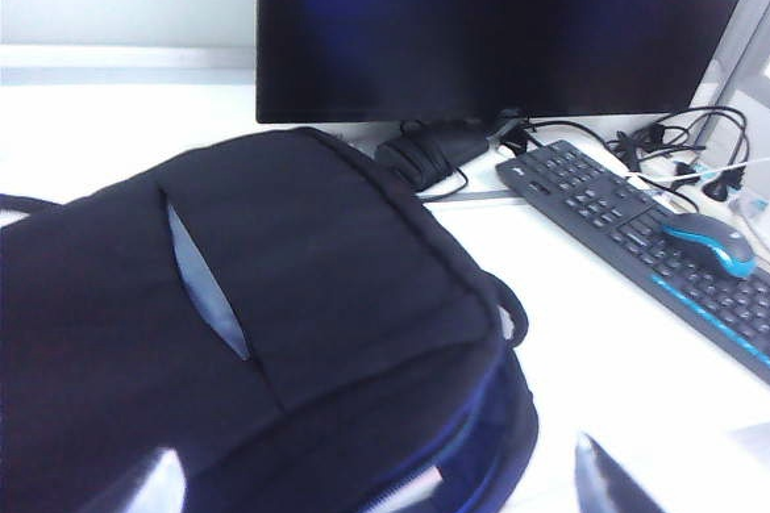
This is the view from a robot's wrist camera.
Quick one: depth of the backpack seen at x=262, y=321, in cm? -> 32.4 cm
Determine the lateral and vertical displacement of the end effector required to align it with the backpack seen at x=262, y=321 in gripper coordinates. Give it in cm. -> left 8.4 cm and down 12.7 cm
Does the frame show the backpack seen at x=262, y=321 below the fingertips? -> no
